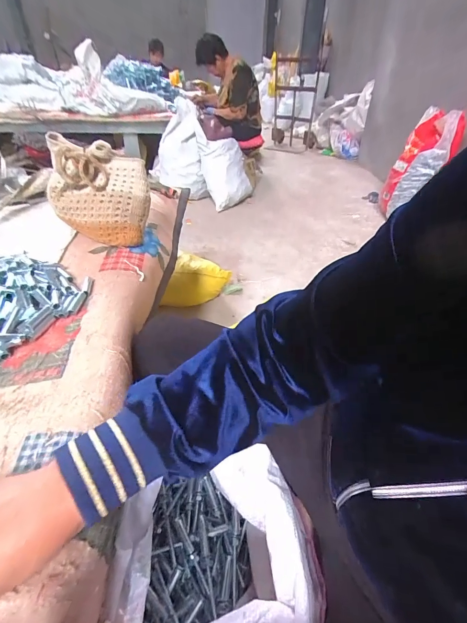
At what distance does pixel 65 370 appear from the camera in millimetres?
388

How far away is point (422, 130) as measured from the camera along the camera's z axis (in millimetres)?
1943

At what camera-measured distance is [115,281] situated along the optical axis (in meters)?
0.531

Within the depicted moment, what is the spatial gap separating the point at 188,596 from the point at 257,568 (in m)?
0.094

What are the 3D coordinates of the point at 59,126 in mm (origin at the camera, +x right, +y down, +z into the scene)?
(-1123, -1197, 2096)

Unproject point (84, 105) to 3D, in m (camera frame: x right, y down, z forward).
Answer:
(-0.940, -1.296, 2.047)

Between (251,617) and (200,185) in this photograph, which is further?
(200,185)

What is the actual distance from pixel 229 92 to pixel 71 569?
276.5cm

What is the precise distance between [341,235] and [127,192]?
1643 mm

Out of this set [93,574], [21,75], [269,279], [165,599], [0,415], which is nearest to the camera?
[93,574]

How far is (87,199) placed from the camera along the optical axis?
59.6 cm

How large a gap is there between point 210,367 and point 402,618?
0.233 m

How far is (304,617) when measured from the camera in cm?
27.7

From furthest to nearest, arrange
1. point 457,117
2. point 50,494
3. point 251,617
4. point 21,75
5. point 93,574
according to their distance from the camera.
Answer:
1. point 21,75
2. point 457,117
3. point 251,617
4. point 93,574
5. point 50,494

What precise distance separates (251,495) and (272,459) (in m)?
0.054

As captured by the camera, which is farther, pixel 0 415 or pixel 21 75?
pixel 21 75

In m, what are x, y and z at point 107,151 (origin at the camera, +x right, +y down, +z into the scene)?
(-0.233, -0.297, 0.602)

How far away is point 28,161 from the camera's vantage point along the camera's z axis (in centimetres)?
214.4

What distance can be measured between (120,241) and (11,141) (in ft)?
6.870

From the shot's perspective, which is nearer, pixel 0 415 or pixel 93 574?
pixel 93 574

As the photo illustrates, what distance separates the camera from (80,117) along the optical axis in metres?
2.121

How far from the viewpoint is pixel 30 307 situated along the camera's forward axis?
45.5 centimetres

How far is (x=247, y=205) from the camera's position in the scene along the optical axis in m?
2.270
